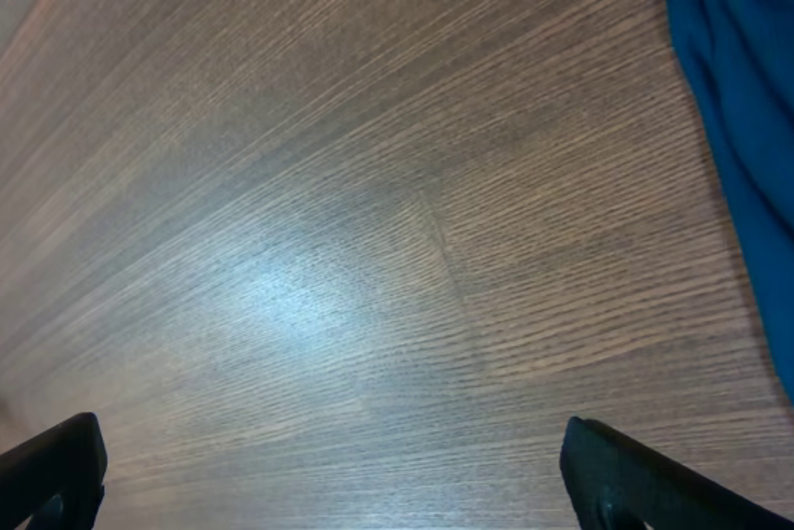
The straight-line distance between the gripper tips and the blue cloth at 746,41 is 18.3 centimeters.
